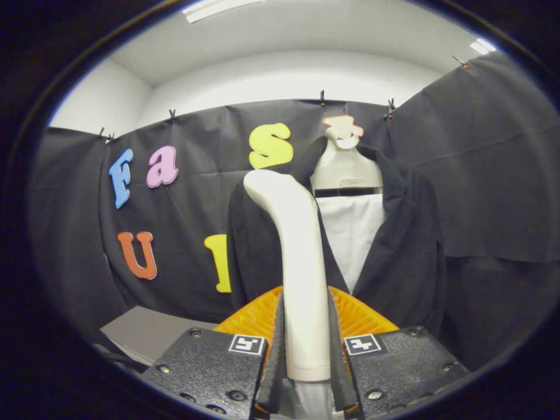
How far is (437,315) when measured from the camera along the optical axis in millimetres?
241

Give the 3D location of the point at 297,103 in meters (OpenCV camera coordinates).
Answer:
(0.062, -0.617, 0.802)

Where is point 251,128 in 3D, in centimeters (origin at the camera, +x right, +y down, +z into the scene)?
(-14.5, -42.4, 78.0)

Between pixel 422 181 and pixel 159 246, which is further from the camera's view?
pixel 159 246

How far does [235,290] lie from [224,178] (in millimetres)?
585

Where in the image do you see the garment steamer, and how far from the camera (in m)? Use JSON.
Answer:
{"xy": [296, 262], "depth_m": 0.119}

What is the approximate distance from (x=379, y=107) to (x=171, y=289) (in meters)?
1.58

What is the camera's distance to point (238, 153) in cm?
77.4

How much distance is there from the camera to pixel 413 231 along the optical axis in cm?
26.5

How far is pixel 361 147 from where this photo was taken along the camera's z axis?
32.2cm

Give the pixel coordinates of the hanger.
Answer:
(344, 166)

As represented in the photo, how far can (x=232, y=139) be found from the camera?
30.60 inches

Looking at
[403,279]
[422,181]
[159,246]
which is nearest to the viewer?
[403,279]

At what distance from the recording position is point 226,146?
77.5cm

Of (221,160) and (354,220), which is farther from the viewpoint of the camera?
(221,160)

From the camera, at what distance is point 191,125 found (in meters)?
0.78

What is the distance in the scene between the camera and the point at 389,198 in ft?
0.90

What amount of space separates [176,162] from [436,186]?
1100mm

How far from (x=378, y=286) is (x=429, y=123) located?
0.71 m
